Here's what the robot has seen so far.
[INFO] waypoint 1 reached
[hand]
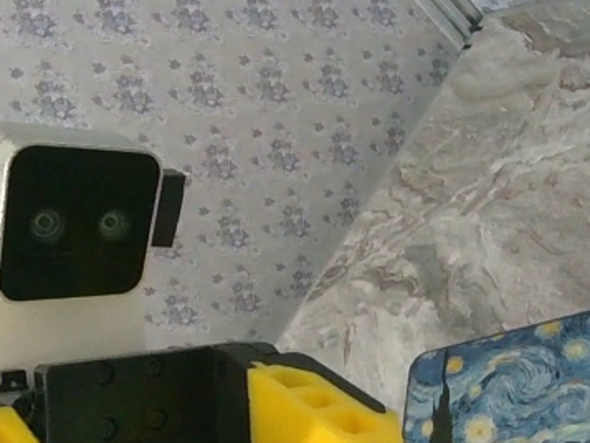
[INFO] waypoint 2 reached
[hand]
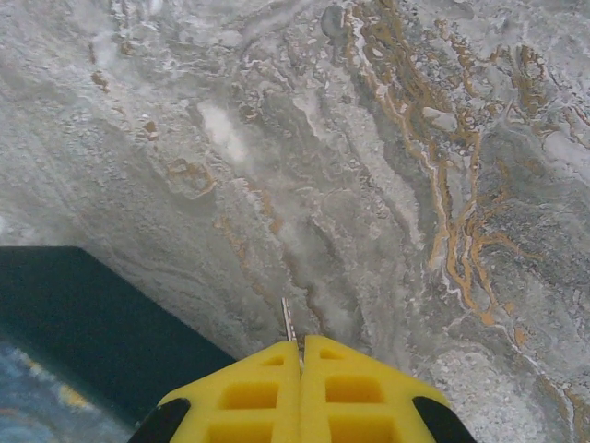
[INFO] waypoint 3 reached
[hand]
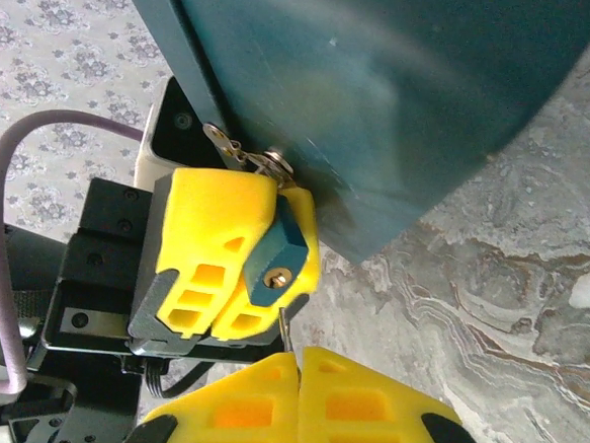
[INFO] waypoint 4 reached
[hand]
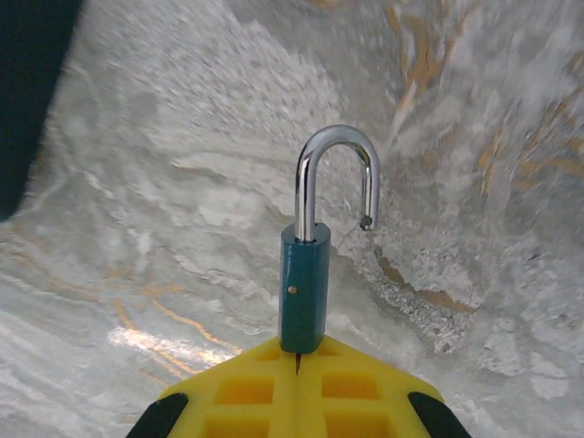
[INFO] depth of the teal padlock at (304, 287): 7.4 centimetres
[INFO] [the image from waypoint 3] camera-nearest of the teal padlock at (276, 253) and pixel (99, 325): the teal padlock at (276, 253)
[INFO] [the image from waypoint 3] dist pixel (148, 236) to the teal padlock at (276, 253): 5.7 centimetres
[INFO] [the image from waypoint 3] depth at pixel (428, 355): 20.7 centimetres
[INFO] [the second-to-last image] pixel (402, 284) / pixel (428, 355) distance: 4.7 centimetres
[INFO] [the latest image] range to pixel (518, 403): 12.2 centimetres
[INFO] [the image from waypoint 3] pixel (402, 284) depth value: 24.2 centimetres
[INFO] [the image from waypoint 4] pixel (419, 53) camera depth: 11.8 centimetres
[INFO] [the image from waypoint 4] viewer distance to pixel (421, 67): 11.8 centimetres
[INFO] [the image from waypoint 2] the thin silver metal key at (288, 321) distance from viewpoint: 15.4 centimetres
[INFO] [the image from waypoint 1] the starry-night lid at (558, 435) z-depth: 36.5 centimetres
